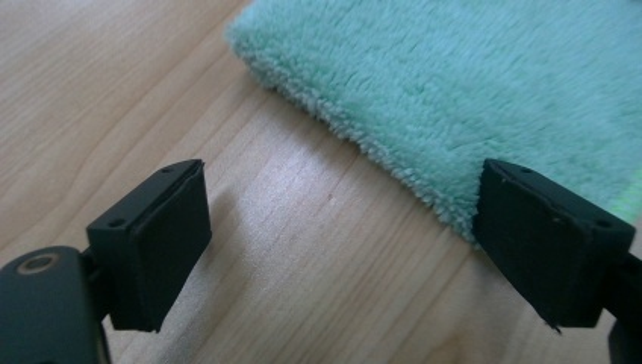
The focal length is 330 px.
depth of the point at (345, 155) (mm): 112
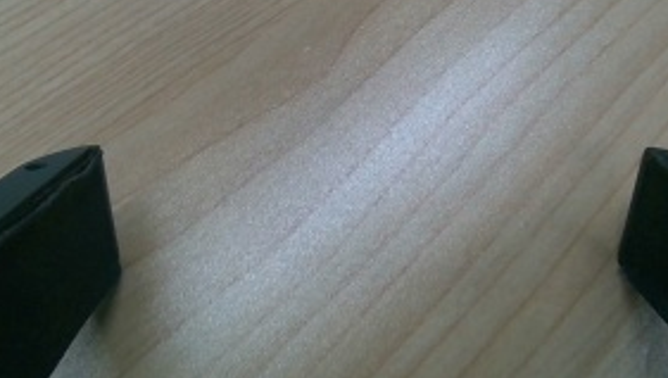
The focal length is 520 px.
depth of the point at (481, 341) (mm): 92
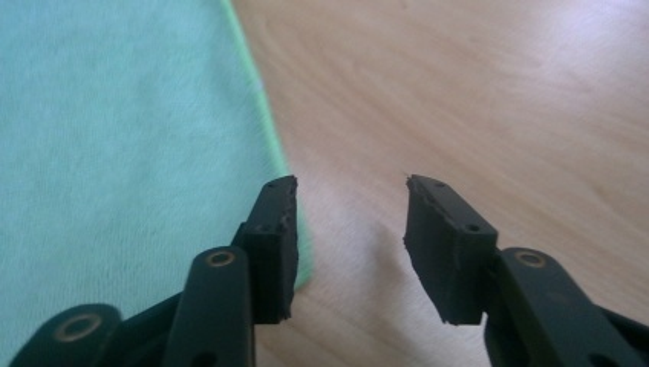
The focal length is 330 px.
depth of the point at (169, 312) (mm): 64
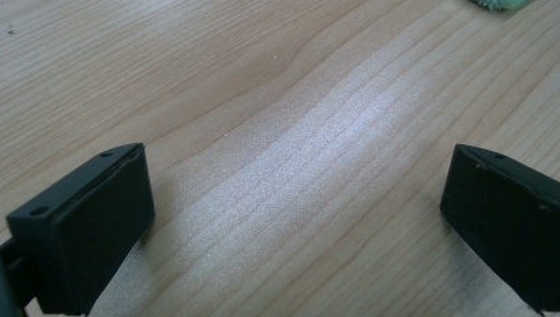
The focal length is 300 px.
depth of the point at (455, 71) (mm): 119
